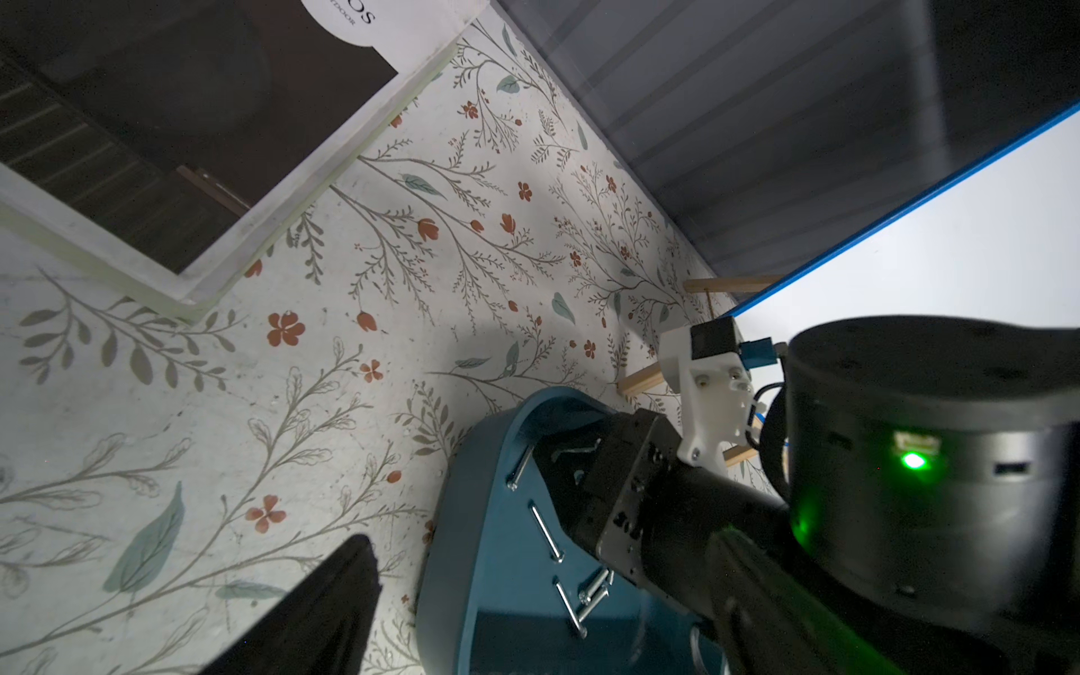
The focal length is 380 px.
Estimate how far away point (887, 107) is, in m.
0.380
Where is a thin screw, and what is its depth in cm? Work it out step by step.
Pixel: (557, 554)
Edges: (529, 507), (561, 561)
Apparent size = √((561 − 529)² + (561 − 507)²) = 63 px
True size ≈ 4.3 cm
Distance = focal length × true size / apparent size = 380 × 4.3 / 63 = 25.9 cm
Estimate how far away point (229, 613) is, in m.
0.151
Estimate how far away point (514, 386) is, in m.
0.272
